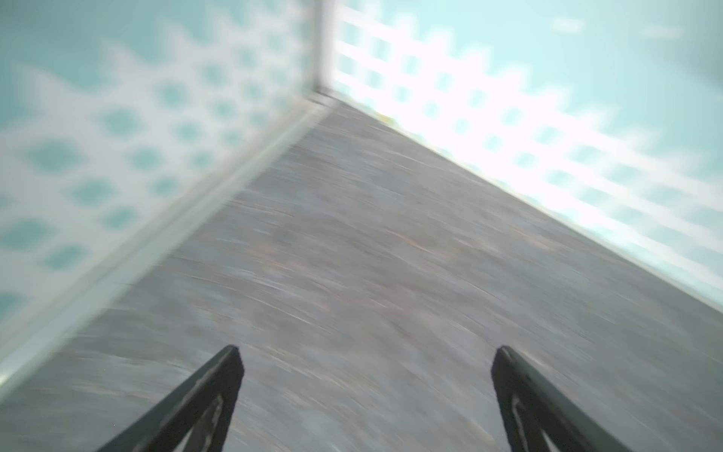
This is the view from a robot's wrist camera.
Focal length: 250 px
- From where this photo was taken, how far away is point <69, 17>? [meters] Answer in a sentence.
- Seen from the camera, point <69, 17> lies at a depth of 0.197 m.
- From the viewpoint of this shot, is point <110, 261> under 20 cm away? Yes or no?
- No.
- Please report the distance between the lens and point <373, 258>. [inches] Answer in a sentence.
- From the lens, point <373, 258> is about 13.0 in away.
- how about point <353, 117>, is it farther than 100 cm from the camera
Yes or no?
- No.
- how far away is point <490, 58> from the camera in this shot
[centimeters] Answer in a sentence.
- Point <490, 58> appears at a camera distance of 36.7 cm.
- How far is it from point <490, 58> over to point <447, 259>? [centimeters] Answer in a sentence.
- The distance separating point <490, 58> and point <447, 259> is roughly 28.0 cm.
